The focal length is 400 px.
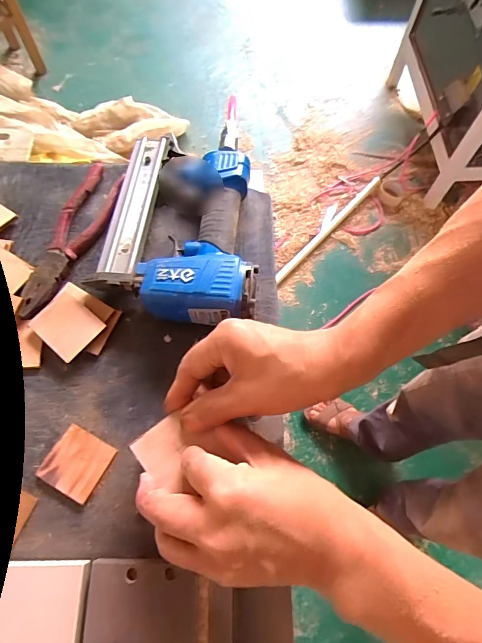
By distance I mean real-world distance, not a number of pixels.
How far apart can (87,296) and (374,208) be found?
1.32 metres

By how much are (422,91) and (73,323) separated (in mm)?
1862

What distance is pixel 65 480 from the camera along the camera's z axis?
347mm

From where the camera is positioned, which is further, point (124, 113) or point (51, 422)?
point (124, 113)

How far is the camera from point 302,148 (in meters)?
1.60

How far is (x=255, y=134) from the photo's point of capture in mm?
1615

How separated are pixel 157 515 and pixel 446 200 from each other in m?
1.55

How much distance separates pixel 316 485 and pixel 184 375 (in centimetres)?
12.3

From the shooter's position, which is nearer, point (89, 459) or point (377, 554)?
point (377, 554)

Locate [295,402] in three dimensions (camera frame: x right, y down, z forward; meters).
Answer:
(0.038, 0.057, 0.279)

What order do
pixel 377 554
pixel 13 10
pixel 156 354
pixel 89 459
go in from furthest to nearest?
pixel 13 10 → pixel 156 354 → pixel 89 459 → pixel 377 554

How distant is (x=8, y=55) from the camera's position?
1770 millimetres

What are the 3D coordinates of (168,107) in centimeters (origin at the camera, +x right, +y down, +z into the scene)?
(-32.6, -96.0, 179.2)

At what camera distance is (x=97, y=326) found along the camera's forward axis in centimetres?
39.3

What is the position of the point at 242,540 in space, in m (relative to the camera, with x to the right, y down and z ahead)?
(0.001, 0.131, 0.240)

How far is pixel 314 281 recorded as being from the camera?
1.36 metres

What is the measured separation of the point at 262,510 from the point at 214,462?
44mm

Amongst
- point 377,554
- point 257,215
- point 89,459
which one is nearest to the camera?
point 377,554

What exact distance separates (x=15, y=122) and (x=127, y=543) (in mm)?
1395

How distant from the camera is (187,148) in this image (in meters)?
1.58

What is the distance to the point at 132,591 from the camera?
0.31 metres

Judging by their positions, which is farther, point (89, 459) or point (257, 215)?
point (257, 215)

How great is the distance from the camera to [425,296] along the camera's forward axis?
10.46 inches
